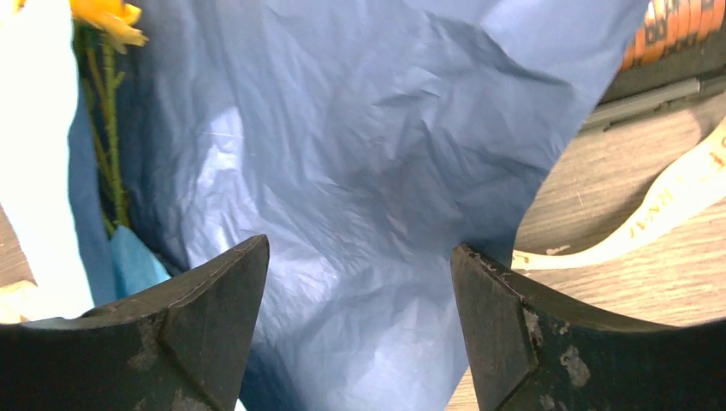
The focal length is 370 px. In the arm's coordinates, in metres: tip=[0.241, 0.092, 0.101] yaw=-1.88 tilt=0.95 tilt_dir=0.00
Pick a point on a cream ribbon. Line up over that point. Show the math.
Cream ribbon: pixel (687, 190)
Going straight down, the gripper lands at: (397, 239)
Error right in the picture ≈ 0.136 m
Error up in the picture ≈ 0.025 m
Picture right, in the arm's axes = (cos(yaw), sin(yaw)) = (cos(-1.88), sin(-1.88)) = (-0.304, -0.953)
Picture up, in the arm's axes = (-sin(yaw), cos(yaw)) = (0.953, -0.304)
Move = error right × picture right + error up × picture up = 0.136 × (-0.304, -0.953) + 0.025 × (0.953, -0.304) = (-0.018, -0.137) m
Goal = tip + move = (0.241, 0.092) + (-0.018, -0.137) = (0.223, -0.045) m
Length of the move = √((-0.018)² + (-0.137)²) = 0.138 m
Already lined up (within 0.02 m)? 0.138 ≥ 0.02, so no
